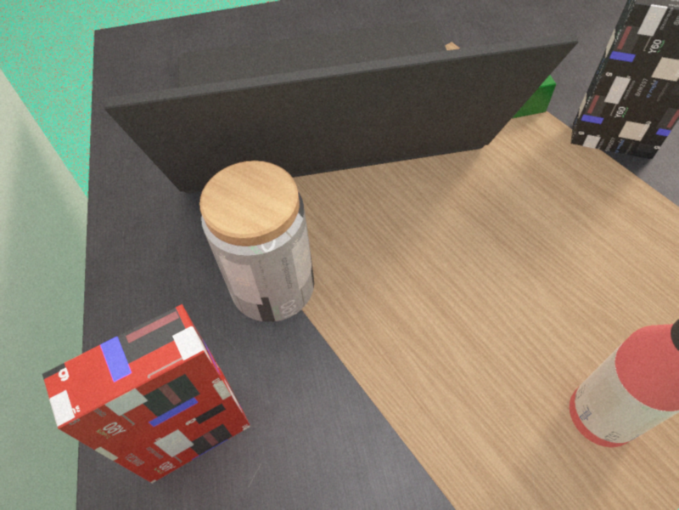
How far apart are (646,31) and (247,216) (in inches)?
15.40

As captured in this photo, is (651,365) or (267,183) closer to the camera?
(651,365)

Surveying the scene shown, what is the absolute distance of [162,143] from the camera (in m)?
0.444

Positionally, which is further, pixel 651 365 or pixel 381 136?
pixel 381 136

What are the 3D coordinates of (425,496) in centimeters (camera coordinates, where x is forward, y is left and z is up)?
(41.5, -6.6, -18.6)

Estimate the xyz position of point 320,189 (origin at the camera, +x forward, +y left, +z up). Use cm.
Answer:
(58.3, 2.1, 7.0)

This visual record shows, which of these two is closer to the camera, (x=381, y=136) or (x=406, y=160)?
(x=381, y=136)

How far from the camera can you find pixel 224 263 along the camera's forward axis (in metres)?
0.424

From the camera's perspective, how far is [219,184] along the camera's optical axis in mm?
411

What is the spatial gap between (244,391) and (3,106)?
597 millimetres

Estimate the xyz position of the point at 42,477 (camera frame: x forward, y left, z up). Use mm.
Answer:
(666, 368, -274)

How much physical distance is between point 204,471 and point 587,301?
36.9 centimetres

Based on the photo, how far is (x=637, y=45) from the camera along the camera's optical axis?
1.619ft

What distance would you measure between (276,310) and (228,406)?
4.18 inches

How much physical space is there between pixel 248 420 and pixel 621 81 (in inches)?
18.64

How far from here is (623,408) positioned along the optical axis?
371mm

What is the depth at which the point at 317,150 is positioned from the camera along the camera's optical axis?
0.523 meters

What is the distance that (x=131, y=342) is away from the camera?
1.047ft

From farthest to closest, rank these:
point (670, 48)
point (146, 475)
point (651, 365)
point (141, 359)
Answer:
point (670, 48) > point (146, 475) > point (651, 365) > point (141, 359)

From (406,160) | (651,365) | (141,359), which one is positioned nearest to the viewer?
(141,359)

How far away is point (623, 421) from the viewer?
382mm

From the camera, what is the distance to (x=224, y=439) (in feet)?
1.440

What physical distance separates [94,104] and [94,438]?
483 mm
